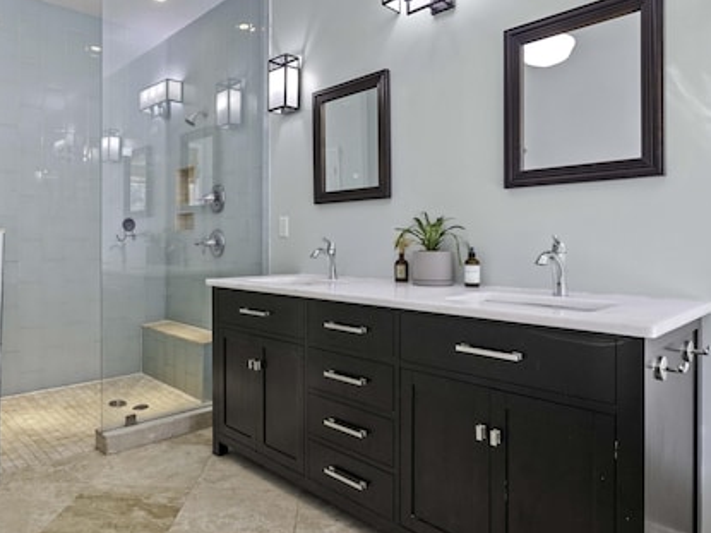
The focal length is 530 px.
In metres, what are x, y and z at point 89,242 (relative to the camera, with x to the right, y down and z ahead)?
(-1.83, -0.17, 3.44)

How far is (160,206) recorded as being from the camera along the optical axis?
281 cm

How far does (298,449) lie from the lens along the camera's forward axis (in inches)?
80.7

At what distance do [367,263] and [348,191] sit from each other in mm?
371

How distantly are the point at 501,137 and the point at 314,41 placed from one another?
4.15 feet

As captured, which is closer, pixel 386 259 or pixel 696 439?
pixel 696 439

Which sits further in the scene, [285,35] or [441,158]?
[285,35]

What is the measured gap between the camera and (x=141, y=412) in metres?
2.65

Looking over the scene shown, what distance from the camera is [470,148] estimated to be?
7.09 feet

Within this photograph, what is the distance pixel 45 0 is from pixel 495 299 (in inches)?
133

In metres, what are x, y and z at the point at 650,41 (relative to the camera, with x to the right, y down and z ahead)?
(0.90, -0.69, 1.73)

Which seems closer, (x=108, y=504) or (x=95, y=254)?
(x=108, y=504)

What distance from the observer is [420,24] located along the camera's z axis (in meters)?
2.30

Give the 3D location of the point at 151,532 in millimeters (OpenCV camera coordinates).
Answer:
(-712, 924, 1782)

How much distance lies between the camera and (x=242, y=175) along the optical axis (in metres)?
3.02

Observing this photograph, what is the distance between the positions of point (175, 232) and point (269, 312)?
104 cm

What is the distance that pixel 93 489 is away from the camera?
80.9 inches

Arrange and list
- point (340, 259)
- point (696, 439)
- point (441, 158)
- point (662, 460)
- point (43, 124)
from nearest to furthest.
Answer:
point (662, 460) → point (696, 439) → point (441, 158) → point (340, 259) → point (43, 124)

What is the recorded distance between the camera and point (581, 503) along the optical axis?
1.35m

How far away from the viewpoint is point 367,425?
1.81 meters

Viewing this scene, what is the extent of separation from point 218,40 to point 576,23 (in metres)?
1.96

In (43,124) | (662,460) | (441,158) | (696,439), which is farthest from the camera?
(43,124)

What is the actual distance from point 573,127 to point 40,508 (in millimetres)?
2373
